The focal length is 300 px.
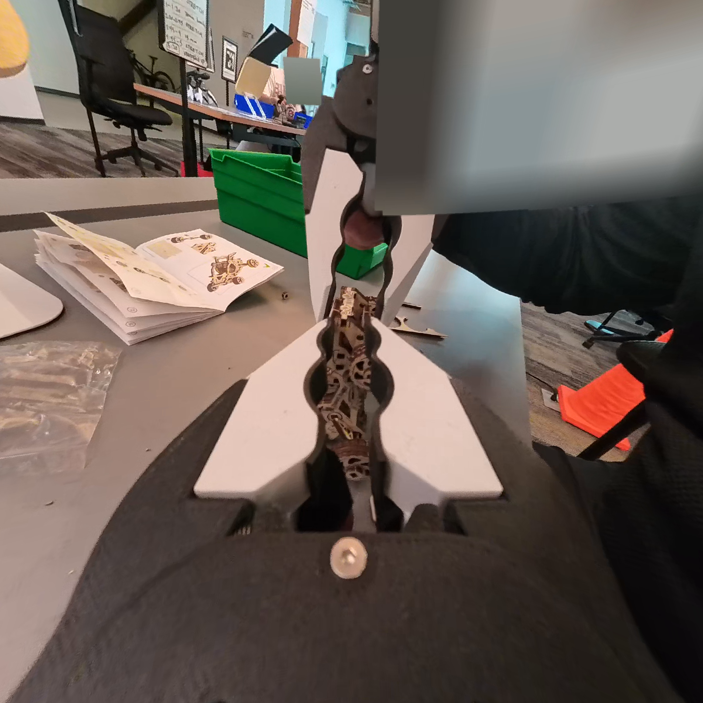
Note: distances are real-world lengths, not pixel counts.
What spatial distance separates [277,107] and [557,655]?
135.92 inches

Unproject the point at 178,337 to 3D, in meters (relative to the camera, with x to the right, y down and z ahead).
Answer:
(-0.152, -0.012, 0.259)

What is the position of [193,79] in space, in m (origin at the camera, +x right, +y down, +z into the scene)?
(-1.101, -1.893, 2.069)

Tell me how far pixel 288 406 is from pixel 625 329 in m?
3.526

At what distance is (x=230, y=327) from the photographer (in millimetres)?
287

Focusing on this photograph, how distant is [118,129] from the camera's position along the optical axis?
3.973m

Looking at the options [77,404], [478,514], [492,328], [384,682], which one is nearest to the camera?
[384,682]

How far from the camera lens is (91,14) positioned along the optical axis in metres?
2.282

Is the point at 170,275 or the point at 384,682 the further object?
the point at 170,275

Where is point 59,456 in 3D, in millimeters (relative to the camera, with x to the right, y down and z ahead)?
(-160, 57, 162)

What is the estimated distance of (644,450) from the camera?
21.2 cm

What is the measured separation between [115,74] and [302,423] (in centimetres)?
387.7

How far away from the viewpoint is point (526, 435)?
0.883ft

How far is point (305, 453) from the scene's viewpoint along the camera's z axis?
71 millimetres

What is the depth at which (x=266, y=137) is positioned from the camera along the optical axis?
2.276m

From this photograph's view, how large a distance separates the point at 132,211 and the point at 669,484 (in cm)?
65.2

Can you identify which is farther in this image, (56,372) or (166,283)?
(166,283)

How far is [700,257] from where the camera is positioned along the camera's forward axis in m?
0.197

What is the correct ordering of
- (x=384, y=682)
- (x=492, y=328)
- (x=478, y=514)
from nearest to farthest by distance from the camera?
(x=384, y=682) < (x=478, y=514) < (x=492, y=328)

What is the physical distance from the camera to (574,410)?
1493mm

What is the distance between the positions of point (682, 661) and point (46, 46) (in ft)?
20.049

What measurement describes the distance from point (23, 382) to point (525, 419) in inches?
15.14
